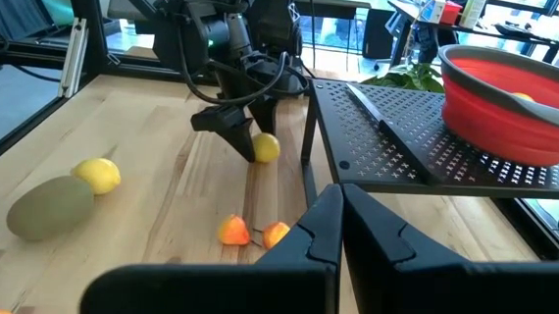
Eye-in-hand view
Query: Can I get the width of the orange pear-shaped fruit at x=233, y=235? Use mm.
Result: around 30 millimeters
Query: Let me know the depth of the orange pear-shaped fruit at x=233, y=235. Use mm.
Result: around 347 millimeters
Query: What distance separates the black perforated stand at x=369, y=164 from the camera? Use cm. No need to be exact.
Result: around 30 centimeters
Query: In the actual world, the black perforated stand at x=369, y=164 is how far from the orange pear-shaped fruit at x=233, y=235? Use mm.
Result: around 169 millimeters
